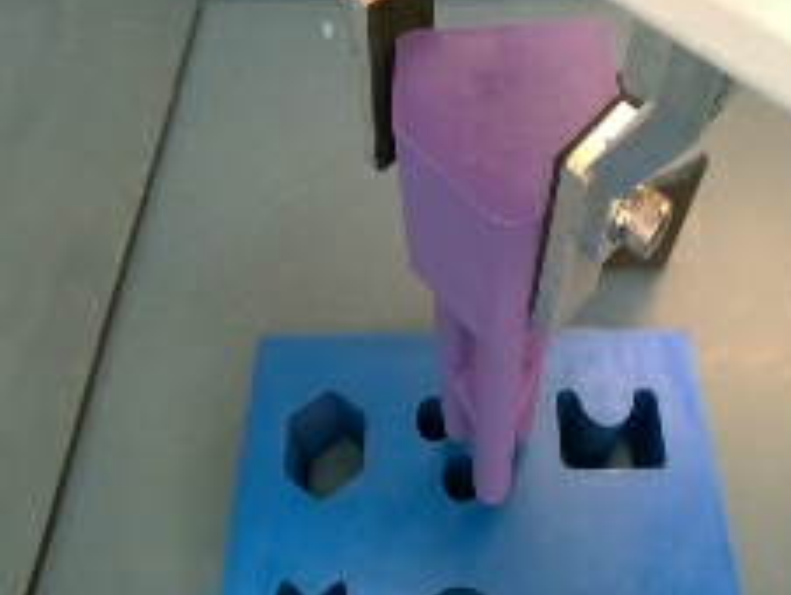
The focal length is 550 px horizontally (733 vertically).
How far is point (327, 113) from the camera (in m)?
0.429
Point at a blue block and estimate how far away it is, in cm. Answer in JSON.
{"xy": [635, 561], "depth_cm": 24.3}
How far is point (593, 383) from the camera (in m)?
0.277
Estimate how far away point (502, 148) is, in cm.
14.9
